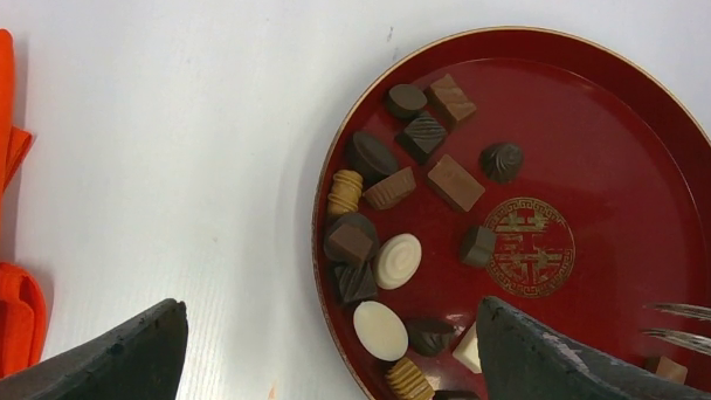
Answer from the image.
> Exercise: find the lateral displacement from the fingertips to the red plate at <622, 193>. No need to be exact.
21 cm right
> Please say whether the chocolate at <454, 184> lies to the right of the robot's hand.
yes
> Robot, is the gold emblem at <530, 267> under 10 cm from your finger tips?
no
> Teleop check — nudging the hand 8 cm forward, would it still be short of the red plate at <622, 193>?
yes
> Give the along-axis distance from the fingertip plane to the chocolate at <454, 184>. No need to be exact.
16 cm
